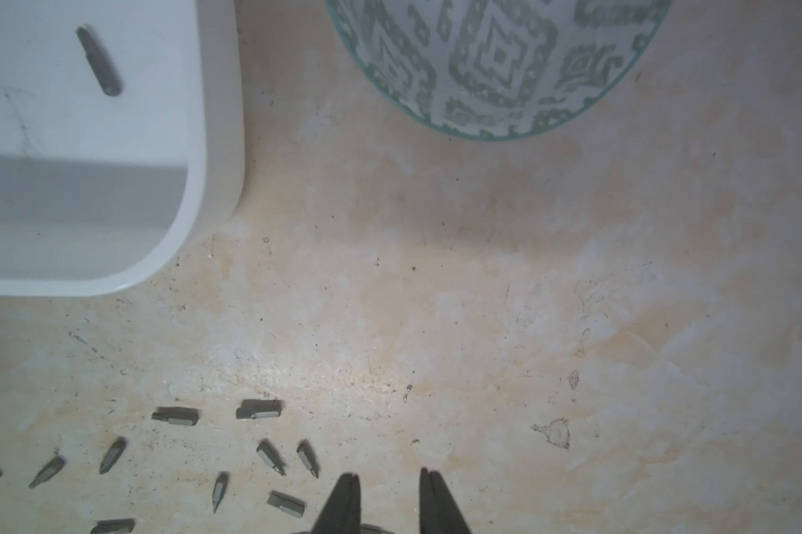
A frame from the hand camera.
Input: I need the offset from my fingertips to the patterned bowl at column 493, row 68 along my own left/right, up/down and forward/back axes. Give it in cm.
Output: Right 4.0 cm, up 10.8 cm, forward 10.8 cm.
